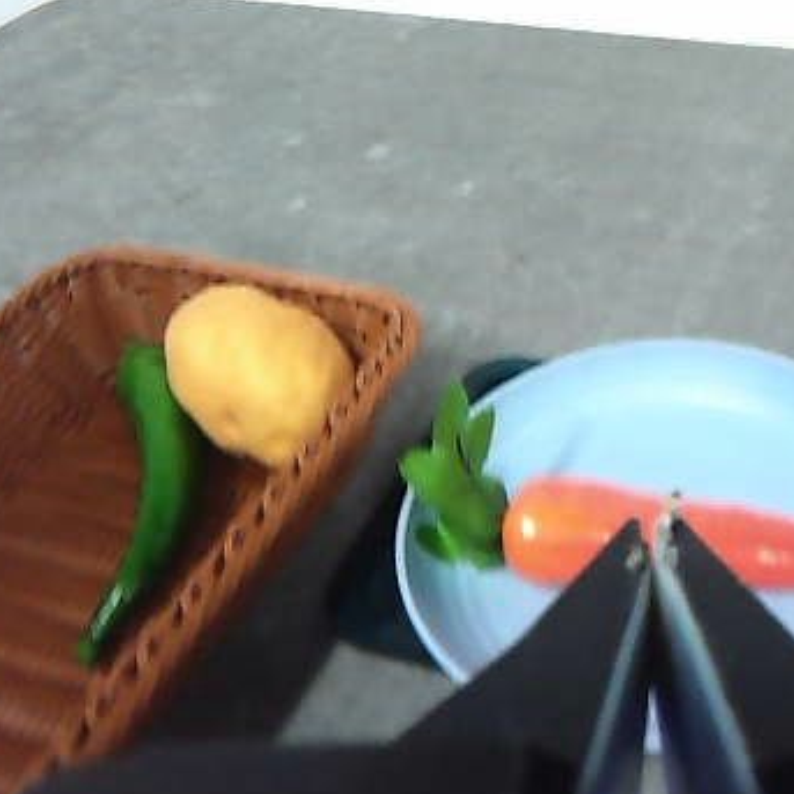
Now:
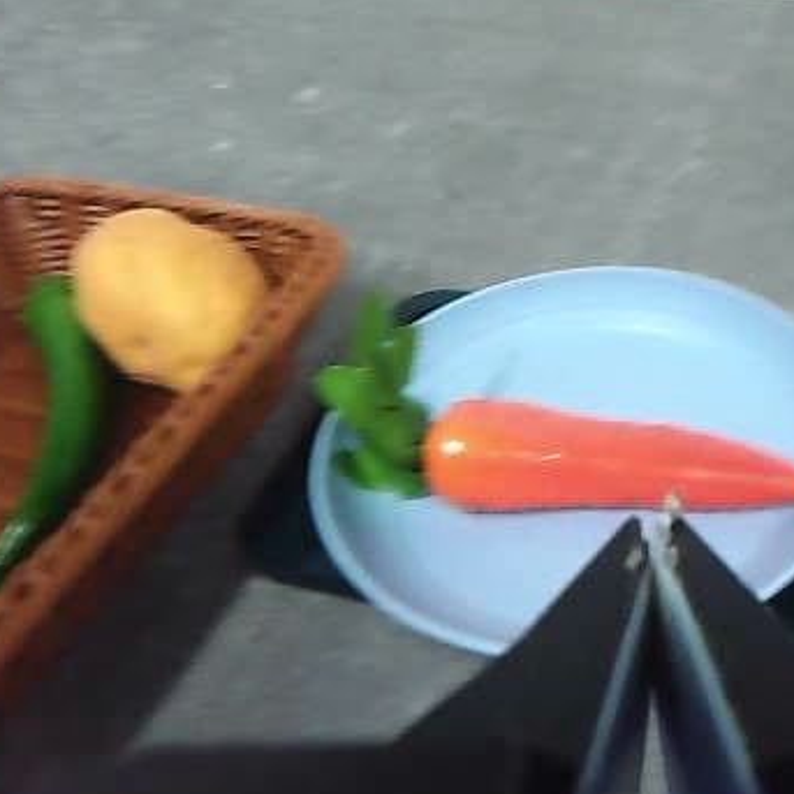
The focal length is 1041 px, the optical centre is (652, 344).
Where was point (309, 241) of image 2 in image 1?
[388, 319]
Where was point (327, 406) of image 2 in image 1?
[409, 481]
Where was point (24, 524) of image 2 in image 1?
[125, 595]
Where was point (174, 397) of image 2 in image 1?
[266, 472]
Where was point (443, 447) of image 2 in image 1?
[520, 524]
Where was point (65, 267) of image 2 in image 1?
[158, 339]
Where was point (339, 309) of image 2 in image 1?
[413, 378]
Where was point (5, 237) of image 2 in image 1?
[99, 305]
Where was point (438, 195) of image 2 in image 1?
[506, 257]
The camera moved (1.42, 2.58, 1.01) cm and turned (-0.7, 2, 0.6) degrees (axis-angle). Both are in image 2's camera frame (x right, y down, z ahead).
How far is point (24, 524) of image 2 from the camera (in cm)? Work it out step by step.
Match in image 1: (125, 595)
Lens distortion: small
With the camera's turn undone = (125, 595) rotated by (0.7, -2, -0.6) degrees = (83, 592)
Parallax in y = 592 - 524 = 68 px
Pixels from centre = 592 - 344 = 248 px
Depth = (focal length * move down - pixels from centre * move ahead) / parallax = (1041 * 2.58 - 248 * 1.01) / 68 = (2685.78 - 250.48) / 68 = 2435.3 / 68 = 35.8 cm
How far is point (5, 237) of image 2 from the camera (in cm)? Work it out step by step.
Match in image 1: (99, 305)
Lens distortion: small
With the camera's turn undone = (99, 305) rotated by (0.7, -2, -0.6) degrees = (51, 297)
Parallax in y = 297 - 237 = 60 px
Pixels from centre = 297 - 344 = -47 px
Depth = (focal length * move down - pixels from centre * move ahead) / parallax = (1041 * 2.58 - (-47) * 1.01) / 60 = (2685.78 - (-47.47)) / 60 = 2733.25 / 60 = 45.6 cm
